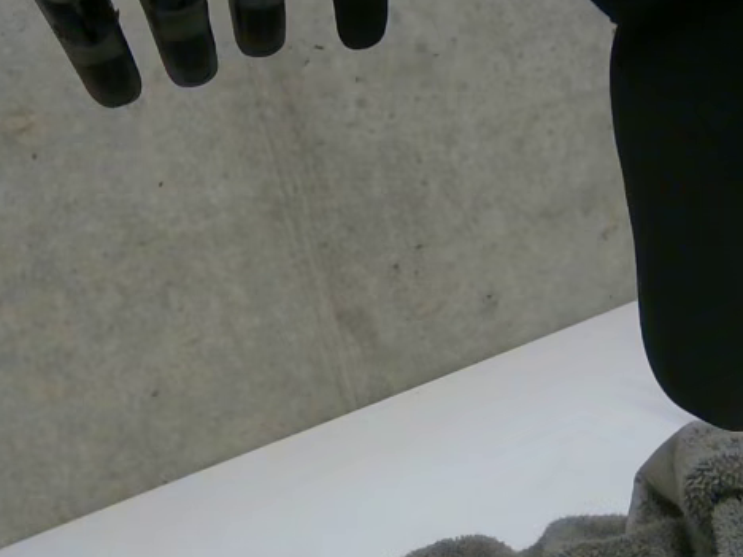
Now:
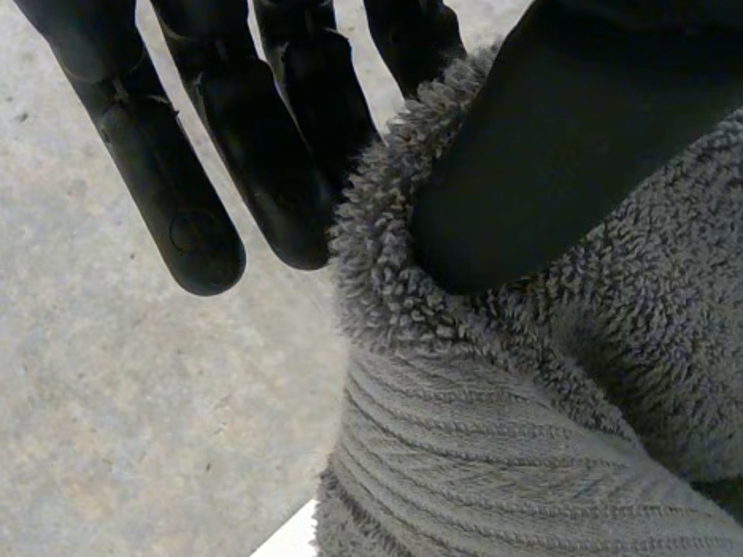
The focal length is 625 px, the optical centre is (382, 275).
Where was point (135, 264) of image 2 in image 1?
[160, 192]
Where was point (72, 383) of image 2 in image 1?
[64, 274]
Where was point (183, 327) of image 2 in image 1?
[180, 263]
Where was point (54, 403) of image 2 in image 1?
[42, 287]
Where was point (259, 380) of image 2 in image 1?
[229, 335]
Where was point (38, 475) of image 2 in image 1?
[4, 343]
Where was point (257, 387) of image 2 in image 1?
[225, 342]
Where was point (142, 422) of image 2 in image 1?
[112, 333]
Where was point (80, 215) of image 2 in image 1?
[129, 129]
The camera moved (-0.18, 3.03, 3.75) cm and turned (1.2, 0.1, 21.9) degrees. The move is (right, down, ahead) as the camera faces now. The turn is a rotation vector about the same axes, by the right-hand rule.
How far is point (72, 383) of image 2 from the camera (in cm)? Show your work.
In image 1: (64, 274)
Lens distortion: small
Without the rotation = (64, 274) rotated by (-1.2, -0.1, -21.9) degrees = (87, 406)
Parallax in y = 406 - 383 = 23 px
Pixels from centre = 406 - 275 = 131 px
Depth = (focal length * move down - pixels from centre * move ahead) / parallax = (625 * 3.03 - 131 * 3.75) / 23 = (1893.75 - 491.25) / 23 = 1402.5 / 23 = 61.0 cm
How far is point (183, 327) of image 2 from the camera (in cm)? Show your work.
In image 1: (180, 263)
Lens distortion: small
Without the rotation = (180, 263) rotated by (-1.2, -0.1, -21.9) degrees = (191, 352)
Parallax in y = 352 - 327 = 25 px
Pixels from centre = 352 - 275 = 77 px
Depth = (focal length * move down - pixels from centre * move ahead) / parallax = (625 * 3.03 - 77 * 3.75) / 25 = (1893.75 - 288.75) / 25 = 1605 / 25 = 64.2 cm
